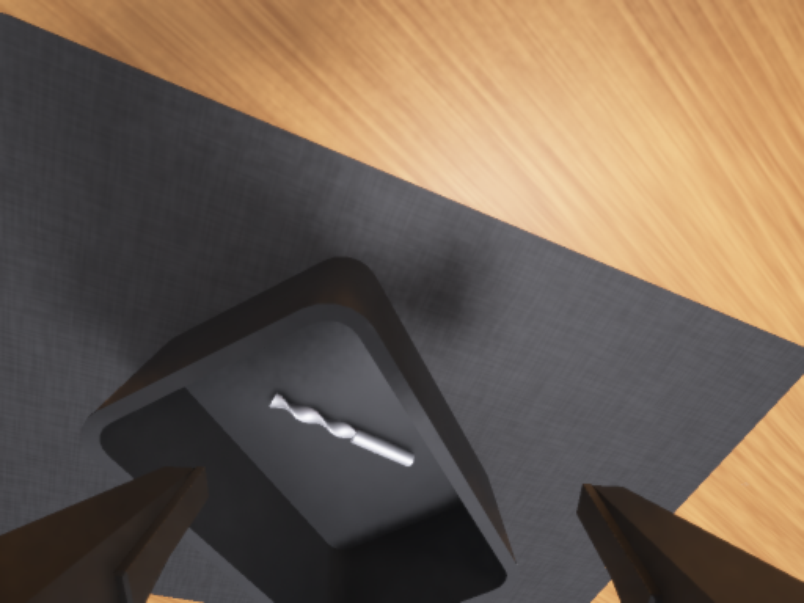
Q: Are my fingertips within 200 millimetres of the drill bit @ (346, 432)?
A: yes
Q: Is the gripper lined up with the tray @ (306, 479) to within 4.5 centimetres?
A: no
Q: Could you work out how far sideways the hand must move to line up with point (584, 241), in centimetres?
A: Should be 7.0 centimetres to the right.
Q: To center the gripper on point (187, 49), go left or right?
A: Hmm, left.
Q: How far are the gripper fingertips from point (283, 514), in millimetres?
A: approx 111 millimetres
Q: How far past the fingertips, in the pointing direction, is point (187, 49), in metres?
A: Around 0.052 metres forward.
